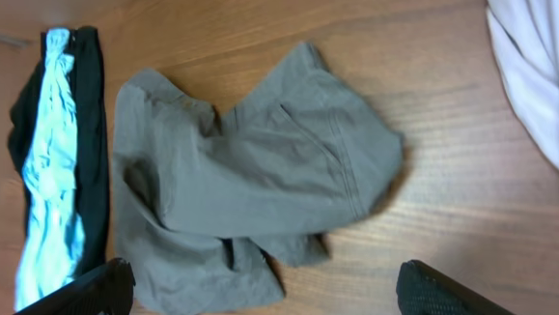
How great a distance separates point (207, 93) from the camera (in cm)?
49.5

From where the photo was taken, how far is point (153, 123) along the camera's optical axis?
440 mm

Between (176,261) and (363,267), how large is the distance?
0.24 metres

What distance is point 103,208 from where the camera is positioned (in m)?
0.58

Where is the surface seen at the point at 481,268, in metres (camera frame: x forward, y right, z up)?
(0.302, 0.191, -0.105)

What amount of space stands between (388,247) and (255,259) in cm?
15.7

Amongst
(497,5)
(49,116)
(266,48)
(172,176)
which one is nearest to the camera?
(497,5)

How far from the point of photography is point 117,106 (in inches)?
20.53

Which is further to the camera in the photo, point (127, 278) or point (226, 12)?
point (226, 12)

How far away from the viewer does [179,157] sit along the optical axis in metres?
0.38

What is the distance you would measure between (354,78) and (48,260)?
2.276 feet

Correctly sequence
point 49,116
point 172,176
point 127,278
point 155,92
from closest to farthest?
point 127,278 < point 172,176 < point 155,92 < point 49,116

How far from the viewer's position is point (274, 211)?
332 mm

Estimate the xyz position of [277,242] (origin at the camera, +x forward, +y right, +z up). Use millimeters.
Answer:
(341, -2, -92)

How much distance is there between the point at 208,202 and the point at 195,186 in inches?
0.98

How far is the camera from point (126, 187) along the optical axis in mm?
472

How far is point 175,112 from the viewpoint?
0.41 meters

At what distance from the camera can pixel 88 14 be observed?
26.45 inches

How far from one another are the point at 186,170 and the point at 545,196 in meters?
0.36

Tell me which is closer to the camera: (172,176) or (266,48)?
(172,176)

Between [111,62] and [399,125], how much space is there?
0.58m

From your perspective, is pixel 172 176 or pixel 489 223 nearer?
pixel 489 223

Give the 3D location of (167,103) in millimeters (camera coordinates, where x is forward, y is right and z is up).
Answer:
(441, -160, 77)
